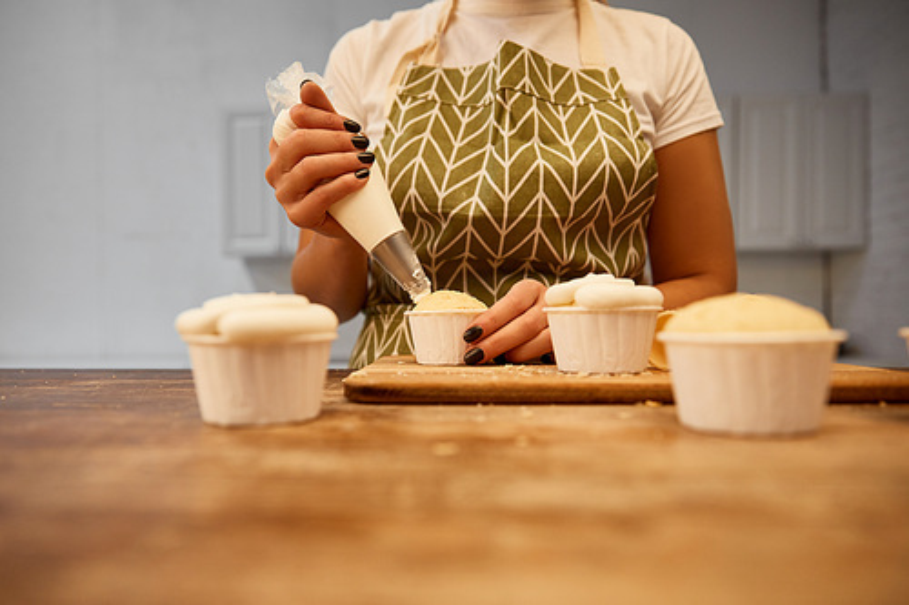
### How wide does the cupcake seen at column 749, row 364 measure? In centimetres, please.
6.7 centimetres, roughly.

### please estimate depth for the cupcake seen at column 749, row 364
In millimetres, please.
Roughly 356 millimetres from the viewpoint.

